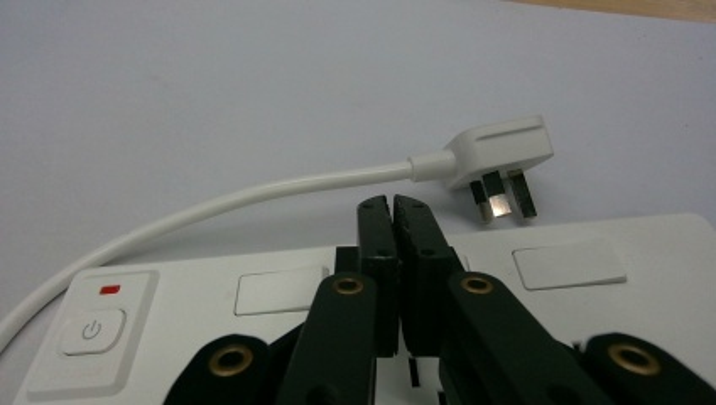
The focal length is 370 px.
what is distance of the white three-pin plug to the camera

Maybe 5.2 inches.

